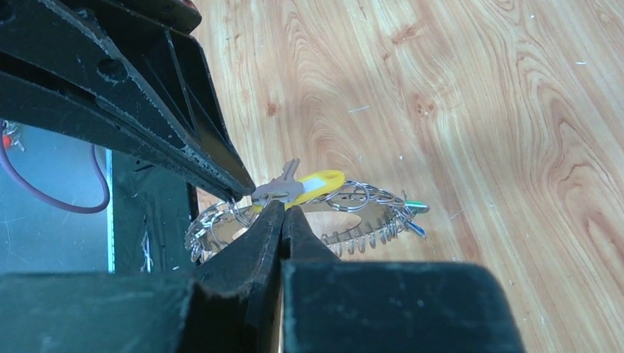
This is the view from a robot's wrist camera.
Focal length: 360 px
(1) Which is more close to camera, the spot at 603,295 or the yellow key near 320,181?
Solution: The closer one is the yellow key near 320,181.
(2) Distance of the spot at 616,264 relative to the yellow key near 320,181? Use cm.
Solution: 25.3 cm or so.
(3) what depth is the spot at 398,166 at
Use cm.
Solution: Maybe 35.1 cm.
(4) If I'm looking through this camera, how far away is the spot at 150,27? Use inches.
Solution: Depth: 5.4 in.
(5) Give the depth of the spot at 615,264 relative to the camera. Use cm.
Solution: Estimated at 27.6 cm.
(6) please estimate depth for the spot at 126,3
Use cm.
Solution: 12.6 cm from the camera.
